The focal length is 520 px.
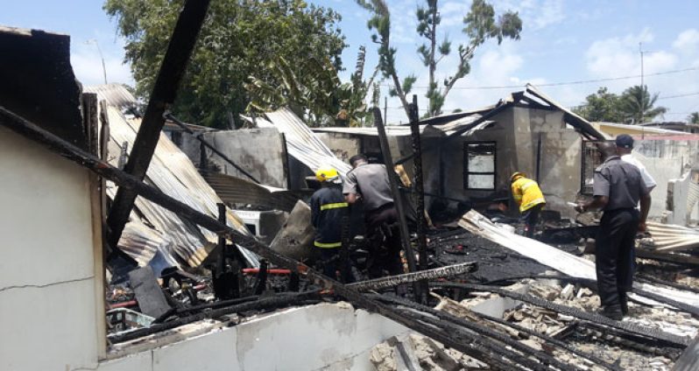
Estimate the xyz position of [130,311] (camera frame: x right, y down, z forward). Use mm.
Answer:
(-1548, 890, 3672)

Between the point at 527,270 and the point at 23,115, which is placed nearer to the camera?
the point at 23,115

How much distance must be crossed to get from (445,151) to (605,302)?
8.07 m

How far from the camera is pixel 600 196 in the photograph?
4996 millimetres

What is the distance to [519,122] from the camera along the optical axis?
468 inches

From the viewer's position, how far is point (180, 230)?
681 centimetres

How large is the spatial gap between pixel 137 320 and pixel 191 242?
3062mm

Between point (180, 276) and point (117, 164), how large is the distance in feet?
9.98

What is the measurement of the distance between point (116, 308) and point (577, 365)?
3.65 meters

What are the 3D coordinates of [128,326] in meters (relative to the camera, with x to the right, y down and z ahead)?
(-1.61, 1.03, 3.77)

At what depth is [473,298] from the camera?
5000 millimetres

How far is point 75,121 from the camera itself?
2238 millimetres

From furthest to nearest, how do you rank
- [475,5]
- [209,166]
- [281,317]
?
[475,5] > [209,166] > [281,317]

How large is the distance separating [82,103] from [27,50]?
312 mm

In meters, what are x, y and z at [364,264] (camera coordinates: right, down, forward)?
(0.18, 0.94, 6.16)

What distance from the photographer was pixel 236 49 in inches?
676

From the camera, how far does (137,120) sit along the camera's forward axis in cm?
933

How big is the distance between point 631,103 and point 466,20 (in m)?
25.3

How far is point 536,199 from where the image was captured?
857cm

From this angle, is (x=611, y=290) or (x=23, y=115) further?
(x=611, y=290)

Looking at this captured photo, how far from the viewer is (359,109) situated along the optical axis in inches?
595

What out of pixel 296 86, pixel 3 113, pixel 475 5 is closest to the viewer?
pixel 3 113

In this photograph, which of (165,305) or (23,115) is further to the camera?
(165,305)
